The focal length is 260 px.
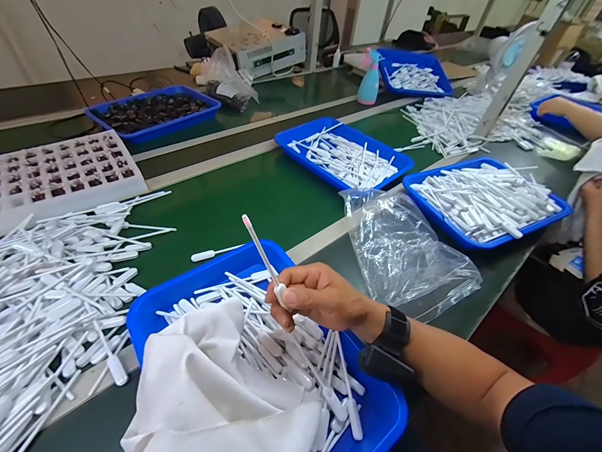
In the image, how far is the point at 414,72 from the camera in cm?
126.8

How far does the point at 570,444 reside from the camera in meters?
0.215

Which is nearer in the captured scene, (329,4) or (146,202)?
(146,202)

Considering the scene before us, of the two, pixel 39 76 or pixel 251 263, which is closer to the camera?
pixel 251 263

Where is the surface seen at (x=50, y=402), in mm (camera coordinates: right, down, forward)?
(-330, 233, 346)

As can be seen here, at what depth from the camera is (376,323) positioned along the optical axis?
354 mm

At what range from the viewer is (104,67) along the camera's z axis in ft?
5.533

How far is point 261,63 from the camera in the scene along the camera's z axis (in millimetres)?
1166

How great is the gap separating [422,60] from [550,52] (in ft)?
3.505

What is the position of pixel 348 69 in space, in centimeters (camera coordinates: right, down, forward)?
(25.8, -84.5, 142.0)

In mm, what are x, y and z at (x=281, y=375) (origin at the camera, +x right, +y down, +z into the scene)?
(-28, 212, 372)

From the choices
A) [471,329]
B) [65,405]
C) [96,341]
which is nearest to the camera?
[65,405]

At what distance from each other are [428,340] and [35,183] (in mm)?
815

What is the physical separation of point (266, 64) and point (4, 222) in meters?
1.068

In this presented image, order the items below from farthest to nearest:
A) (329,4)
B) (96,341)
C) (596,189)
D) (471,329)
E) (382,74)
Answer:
(329,4) → (382,74) → (596,189) → (471,329) → (96,341)

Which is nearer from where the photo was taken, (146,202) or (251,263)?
(251,263)

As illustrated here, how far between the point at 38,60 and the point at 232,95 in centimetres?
143.0

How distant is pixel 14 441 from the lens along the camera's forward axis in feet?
1.036

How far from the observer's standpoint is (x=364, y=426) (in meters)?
0.353

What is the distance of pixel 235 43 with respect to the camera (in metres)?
1.172

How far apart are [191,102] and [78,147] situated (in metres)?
0.399

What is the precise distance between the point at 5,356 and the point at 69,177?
1.278 ft

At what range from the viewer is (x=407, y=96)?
1185 millimetres
